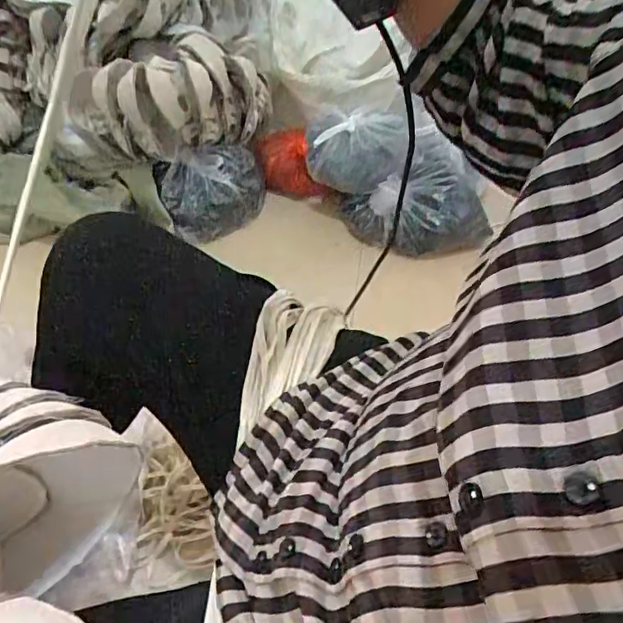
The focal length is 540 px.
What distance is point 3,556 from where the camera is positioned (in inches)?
14.99

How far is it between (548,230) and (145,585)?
0.71 m

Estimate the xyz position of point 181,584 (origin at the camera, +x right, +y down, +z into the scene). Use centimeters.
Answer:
(-17.7, 37.1, 73.7)

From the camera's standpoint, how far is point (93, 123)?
3.454ft

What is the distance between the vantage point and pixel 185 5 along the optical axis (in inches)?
42.88

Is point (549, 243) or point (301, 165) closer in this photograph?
point (549, 243)

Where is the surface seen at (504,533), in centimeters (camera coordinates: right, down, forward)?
(6.6, 7.6, 18.6)

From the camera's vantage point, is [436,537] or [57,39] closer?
[436,537]

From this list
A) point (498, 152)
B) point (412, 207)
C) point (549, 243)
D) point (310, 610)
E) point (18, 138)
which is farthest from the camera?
point (18, 138)

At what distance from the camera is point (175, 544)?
763 millimetres

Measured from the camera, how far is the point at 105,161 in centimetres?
107.9

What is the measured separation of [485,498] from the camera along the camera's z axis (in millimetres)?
193

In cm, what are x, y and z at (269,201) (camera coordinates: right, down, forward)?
(-9.2, -23.9, 117.5)

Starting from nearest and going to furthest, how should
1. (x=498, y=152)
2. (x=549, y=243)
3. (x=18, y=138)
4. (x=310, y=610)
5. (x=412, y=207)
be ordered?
(x=549, y=243) → (x=310, y=610) → (x=498, y=152) → (x=412, y=207) → (x=18, y=138)

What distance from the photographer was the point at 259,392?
0.46 metres

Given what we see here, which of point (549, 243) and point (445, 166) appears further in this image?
point (445, 166)

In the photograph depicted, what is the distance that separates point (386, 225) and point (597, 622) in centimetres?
98.4

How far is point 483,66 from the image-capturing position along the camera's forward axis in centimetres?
35.9

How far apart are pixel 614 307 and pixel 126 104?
3.133 ft

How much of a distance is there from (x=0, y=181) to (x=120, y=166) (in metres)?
0.35

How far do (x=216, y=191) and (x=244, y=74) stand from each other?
24.1 cm

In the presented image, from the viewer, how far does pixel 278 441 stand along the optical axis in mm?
406

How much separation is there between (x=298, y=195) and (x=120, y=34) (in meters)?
0.47
